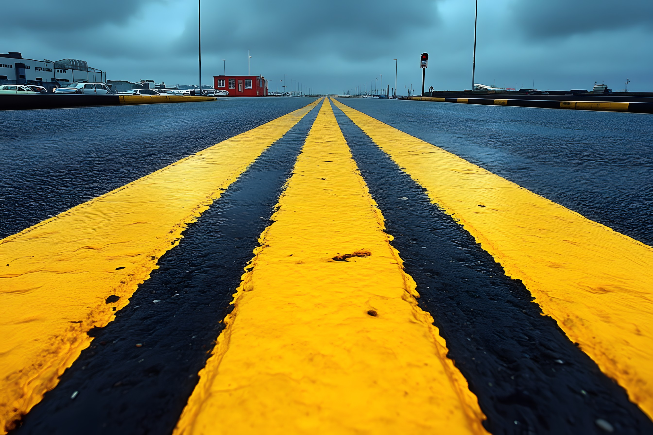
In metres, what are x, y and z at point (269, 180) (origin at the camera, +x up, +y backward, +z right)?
(0.23, -2.62, -0.36)

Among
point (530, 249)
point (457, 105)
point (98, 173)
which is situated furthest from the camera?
point (457, 105)

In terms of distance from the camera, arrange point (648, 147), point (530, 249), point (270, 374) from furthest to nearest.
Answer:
point (648, 147) → point (530, 249) → point (270, 374)

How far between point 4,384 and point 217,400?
0.43 meters

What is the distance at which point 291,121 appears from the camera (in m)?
8.55

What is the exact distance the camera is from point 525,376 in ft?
2.65

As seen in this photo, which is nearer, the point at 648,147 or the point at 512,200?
the point at 512,200

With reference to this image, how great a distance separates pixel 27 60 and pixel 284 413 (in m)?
81.9

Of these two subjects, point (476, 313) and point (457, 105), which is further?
point (457, 105)

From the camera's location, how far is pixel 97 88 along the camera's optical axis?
86.0 feet

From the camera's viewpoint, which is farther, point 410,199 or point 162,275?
point 410,199

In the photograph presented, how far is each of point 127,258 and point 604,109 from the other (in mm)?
16528

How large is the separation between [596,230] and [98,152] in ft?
13.7

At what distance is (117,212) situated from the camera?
6.23 ft

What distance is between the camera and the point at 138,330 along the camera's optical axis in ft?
3.18

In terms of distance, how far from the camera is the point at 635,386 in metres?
0.78

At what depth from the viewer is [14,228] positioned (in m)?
1.76

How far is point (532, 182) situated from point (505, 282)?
1.81m

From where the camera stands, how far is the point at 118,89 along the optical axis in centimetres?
7700

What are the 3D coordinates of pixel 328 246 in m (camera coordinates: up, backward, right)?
(-0.10, -1.41, 0.01)

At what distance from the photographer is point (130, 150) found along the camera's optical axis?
421cm

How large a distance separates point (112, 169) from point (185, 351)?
2.78 m

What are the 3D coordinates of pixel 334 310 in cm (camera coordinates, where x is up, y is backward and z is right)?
(-23, -100, 2)
